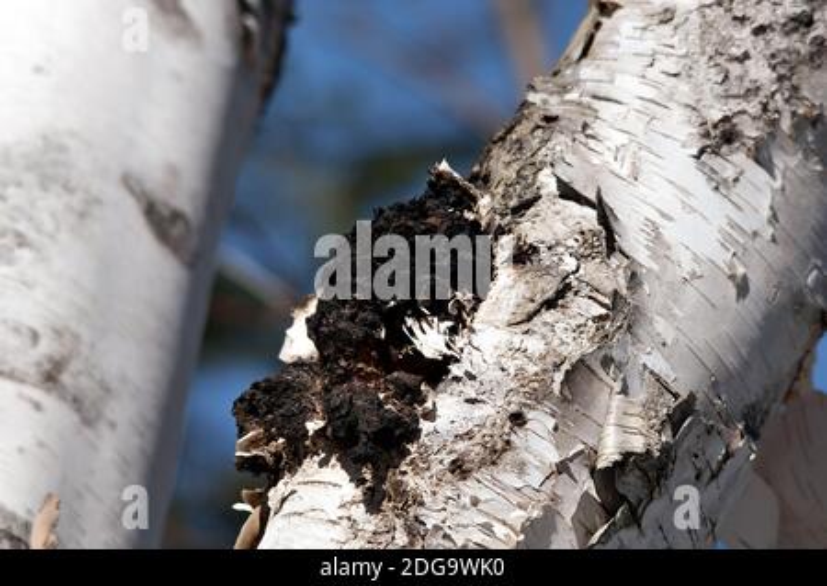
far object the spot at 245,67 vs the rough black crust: The spot at 245,67
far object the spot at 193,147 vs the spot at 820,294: The spot at 193,147
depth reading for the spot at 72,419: 166 centimeters
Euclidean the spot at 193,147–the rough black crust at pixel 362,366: 44 centimeters
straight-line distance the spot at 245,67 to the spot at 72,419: 45 centimeters
